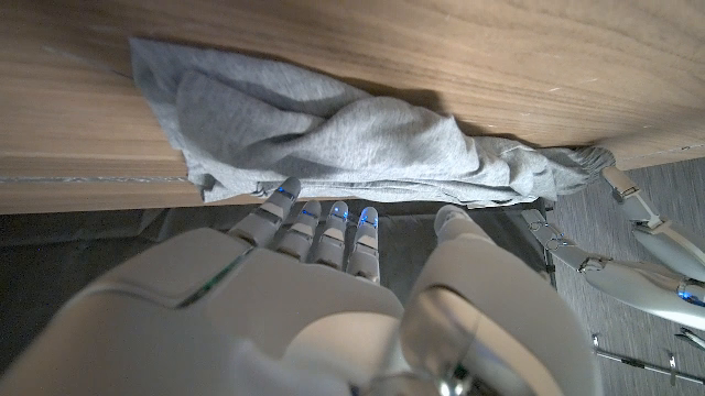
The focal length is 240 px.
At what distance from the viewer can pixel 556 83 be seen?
13.6 centimetres

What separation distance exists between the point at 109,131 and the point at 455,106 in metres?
0.21

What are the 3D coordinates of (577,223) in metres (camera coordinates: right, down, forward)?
(1.488, 0.118, 1.582)

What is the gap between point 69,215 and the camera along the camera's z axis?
16.57 inches

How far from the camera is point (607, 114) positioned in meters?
0.19

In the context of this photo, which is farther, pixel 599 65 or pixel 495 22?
pixel 599 65

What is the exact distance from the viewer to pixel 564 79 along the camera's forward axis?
0.435 feet

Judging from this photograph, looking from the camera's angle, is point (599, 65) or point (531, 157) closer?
point (599, 65)

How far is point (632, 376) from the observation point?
4.630 feet

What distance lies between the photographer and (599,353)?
1503 millimetres

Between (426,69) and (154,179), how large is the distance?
0.966ft

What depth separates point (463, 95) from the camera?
5.39 inches

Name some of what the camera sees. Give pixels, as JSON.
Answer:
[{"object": "shorts", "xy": [329, 131]}]

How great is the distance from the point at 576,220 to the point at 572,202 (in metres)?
0.11

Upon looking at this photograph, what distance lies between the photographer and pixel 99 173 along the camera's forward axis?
0.23m

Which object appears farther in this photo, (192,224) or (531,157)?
(192,224)

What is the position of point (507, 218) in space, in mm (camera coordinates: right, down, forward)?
(572, 47, 877)

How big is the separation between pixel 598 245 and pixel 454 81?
2059mm
